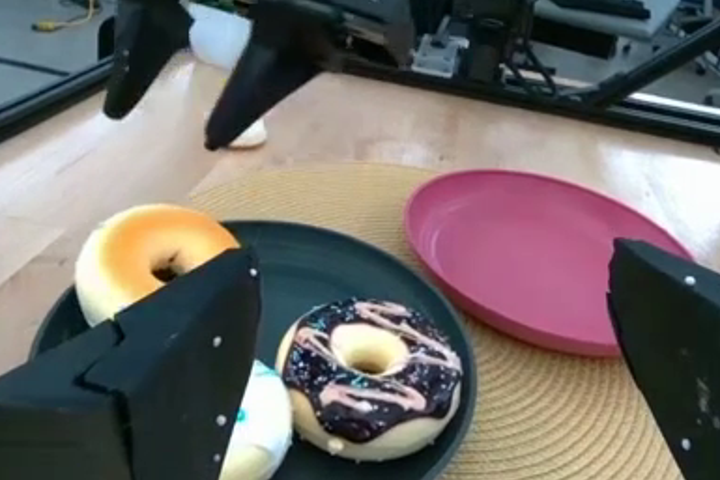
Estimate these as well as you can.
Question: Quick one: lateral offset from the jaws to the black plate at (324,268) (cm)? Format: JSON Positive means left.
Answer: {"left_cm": 4.0}

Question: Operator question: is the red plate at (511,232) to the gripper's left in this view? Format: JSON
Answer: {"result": false}

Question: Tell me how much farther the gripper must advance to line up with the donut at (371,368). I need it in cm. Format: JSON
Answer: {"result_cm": 12.5}

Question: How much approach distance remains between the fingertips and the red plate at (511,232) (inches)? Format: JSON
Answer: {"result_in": 11.8}

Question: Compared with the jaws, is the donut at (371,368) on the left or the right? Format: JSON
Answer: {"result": "left"}

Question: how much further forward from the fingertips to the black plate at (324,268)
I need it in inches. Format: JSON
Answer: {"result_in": 8.5}

